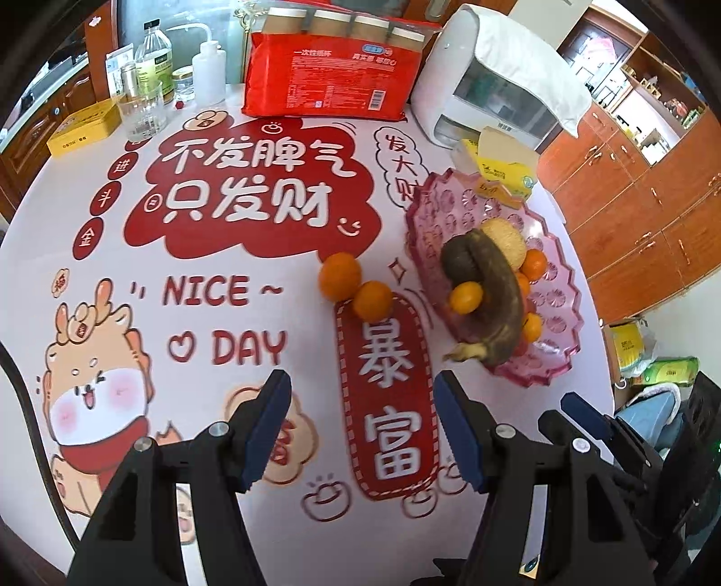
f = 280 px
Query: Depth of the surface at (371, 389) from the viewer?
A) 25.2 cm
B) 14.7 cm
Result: A
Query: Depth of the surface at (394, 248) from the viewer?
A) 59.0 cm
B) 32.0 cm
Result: B
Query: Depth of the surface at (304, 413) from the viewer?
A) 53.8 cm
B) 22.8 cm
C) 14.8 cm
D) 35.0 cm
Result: B
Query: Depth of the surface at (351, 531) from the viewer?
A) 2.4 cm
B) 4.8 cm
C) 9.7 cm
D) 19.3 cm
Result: D
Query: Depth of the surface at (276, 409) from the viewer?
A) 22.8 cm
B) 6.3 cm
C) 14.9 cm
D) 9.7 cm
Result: D
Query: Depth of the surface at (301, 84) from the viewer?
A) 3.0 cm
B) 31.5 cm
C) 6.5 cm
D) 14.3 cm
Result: B
